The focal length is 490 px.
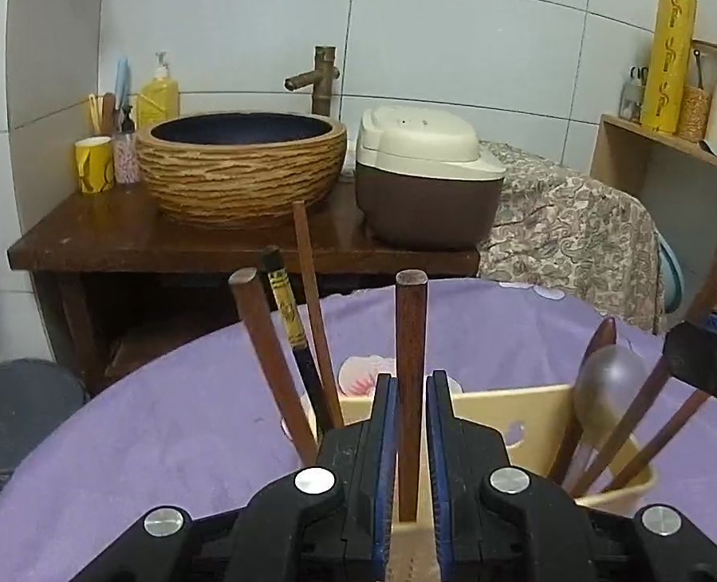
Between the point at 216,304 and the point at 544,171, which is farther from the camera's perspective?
the point at 216,304

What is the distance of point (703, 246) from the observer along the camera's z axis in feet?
3.257

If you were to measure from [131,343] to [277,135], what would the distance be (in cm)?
51.8

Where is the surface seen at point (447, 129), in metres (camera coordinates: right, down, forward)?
(0.128, -0.237, 0.684)

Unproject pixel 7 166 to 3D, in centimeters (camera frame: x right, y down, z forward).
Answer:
(-60.5, -19.7, 65.6)

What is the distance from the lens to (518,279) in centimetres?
77.5

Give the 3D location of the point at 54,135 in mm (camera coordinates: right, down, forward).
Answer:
(-610, -291, 798)

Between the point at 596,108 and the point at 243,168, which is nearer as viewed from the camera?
the point at 243,168

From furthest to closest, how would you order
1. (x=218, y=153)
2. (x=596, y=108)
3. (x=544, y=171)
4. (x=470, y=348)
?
(x=596, y=108) > (x=544, y=171) > (x=218, y=153) > (x=470, y=348)

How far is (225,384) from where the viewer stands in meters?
0.436

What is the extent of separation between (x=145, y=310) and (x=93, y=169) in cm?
33.2

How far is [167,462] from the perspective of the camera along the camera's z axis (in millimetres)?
349

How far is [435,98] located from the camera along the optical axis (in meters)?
1.088

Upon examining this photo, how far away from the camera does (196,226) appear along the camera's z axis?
30.43 inches

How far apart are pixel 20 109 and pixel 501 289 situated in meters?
0.833

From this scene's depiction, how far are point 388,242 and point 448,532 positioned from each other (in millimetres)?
693

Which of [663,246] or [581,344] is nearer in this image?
[581,344]

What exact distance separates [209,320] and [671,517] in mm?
1042

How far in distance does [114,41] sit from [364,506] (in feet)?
3.902

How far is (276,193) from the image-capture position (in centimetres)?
73.6

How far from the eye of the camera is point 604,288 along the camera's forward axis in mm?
811

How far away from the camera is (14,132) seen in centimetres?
65.2

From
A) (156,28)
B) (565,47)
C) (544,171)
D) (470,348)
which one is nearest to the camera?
(470,348)
